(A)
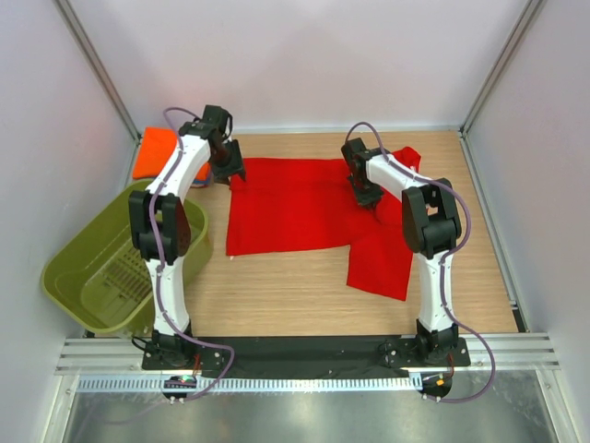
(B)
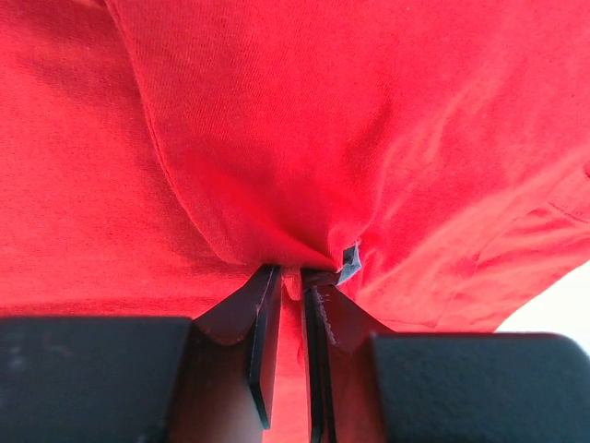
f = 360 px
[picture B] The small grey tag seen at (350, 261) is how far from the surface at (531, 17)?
roughly 0.104 meters
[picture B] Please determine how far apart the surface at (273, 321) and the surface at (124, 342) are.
roughly 0.077 meters
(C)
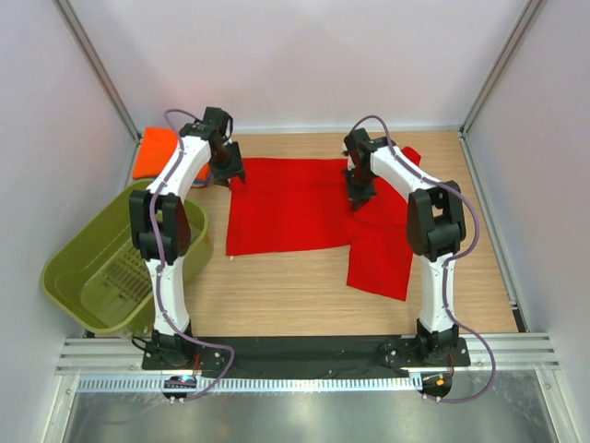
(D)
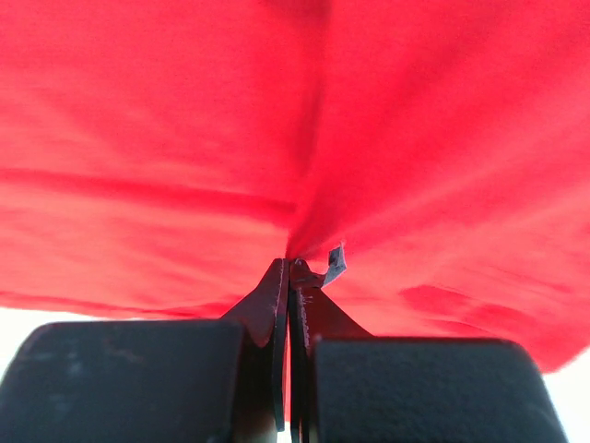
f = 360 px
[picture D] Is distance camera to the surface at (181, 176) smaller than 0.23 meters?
yes
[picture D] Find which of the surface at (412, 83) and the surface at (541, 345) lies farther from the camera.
the surface at (541, 345)
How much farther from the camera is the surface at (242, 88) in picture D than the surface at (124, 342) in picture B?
0.107 meters
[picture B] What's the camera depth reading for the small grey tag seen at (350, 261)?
roughly 0.153 meters
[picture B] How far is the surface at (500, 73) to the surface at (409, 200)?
roughly 0.055 meters
